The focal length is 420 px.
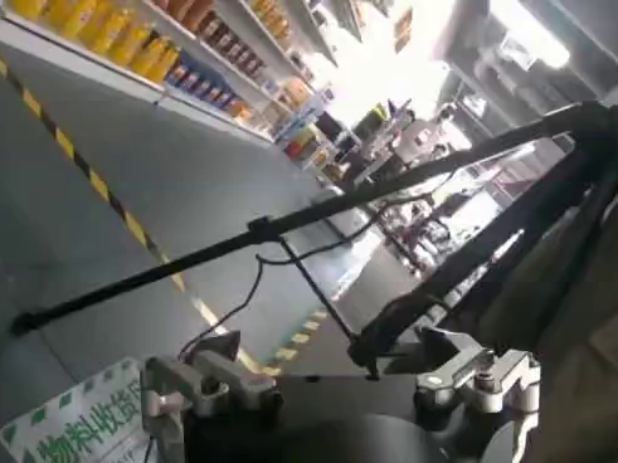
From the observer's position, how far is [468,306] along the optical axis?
2.097 feet

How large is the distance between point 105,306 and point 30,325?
0.219m

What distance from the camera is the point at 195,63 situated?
2.521 metres

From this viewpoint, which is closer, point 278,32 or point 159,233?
point 159,233

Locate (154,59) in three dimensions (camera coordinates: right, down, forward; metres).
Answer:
(-0.768, -0.850, 2.087)

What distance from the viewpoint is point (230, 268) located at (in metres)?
1.646

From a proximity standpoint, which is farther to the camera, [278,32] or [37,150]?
[278,32]

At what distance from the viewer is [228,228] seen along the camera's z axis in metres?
1.954

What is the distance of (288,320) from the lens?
5.499 feet

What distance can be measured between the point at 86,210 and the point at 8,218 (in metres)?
0.257

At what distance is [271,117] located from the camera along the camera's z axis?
4.104 m

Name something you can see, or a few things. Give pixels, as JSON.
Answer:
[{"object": "black tripod", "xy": [512, 201]}]

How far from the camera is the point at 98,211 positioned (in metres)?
1.231

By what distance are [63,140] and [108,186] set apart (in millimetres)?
209

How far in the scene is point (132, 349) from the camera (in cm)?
91.5

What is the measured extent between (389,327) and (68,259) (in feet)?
2.618

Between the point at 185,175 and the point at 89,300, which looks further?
the point at 185,175

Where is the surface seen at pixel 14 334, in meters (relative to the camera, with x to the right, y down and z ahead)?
(-0.517, 0.180, 0.729)
